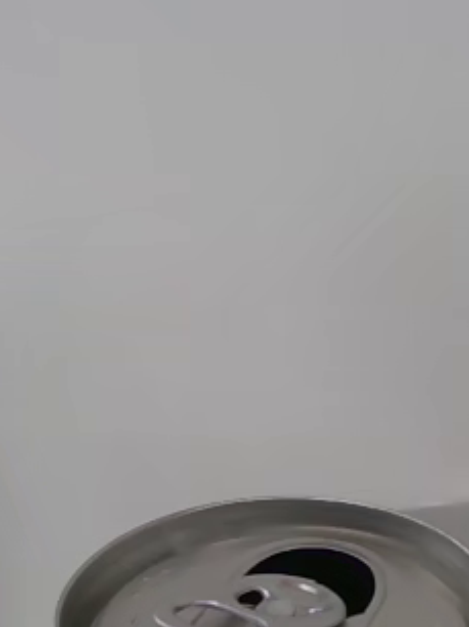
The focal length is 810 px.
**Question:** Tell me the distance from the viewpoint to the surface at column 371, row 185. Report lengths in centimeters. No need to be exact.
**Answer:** 50

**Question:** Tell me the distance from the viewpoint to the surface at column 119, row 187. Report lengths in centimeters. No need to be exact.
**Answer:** 63

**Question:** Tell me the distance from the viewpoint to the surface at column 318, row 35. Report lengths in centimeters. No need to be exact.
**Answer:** 51

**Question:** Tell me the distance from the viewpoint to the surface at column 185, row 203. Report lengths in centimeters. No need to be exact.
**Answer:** 59

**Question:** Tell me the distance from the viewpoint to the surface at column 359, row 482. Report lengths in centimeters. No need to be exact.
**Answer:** 51

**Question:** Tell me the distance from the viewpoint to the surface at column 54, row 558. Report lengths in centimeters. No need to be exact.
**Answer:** 73

